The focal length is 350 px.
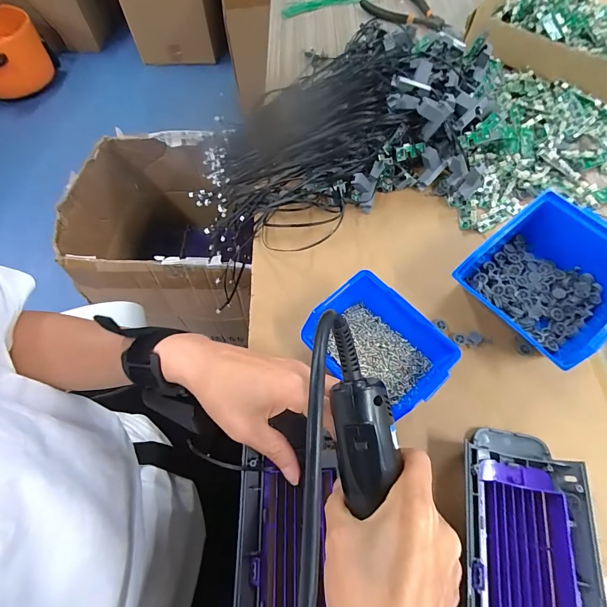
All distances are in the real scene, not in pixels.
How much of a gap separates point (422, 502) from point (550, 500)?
0.140 meters

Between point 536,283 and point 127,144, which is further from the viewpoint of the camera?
point 127,144

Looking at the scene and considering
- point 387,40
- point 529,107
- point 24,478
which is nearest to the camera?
point 24,478

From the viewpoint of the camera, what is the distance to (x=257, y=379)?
24.3 centimetres

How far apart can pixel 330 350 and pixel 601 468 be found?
242 mm

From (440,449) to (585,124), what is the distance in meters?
0.479

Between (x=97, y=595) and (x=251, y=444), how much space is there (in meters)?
0.148

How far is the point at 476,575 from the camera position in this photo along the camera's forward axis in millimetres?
236

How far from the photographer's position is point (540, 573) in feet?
0.796

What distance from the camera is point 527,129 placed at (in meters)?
0.449

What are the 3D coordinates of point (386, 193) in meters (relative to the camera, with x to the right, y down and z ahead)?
(0.099, -0.131, 0.412)

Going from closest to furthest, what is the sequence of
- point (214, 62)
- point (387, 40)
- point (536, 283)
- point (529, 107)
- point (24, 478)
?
point (24, 478) → point (536, 283) → point (387, 40) → point (529, 107) → point (214, 62)

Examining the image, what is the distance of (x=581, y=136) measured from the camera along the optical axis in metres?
0.461

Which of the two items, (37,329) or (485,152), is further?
(485,152)

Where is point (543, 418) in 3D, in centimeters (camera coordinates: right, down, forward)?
(21.0, 10.1, 30.4)

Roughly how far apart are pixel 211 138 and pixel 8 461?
74.7 cm

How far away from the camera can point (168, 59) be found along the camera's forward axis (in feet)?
5.703

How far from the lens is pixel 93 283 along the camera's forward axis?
0.681 m

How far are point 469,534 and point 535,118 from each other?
0.501 meters

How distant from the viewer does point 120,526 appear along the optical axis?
10.91 inches

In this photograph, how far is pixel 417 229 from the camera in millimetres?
399

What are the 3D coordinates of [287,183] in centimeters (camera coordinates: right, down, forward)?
(-1.7, -13.1, 37.9)
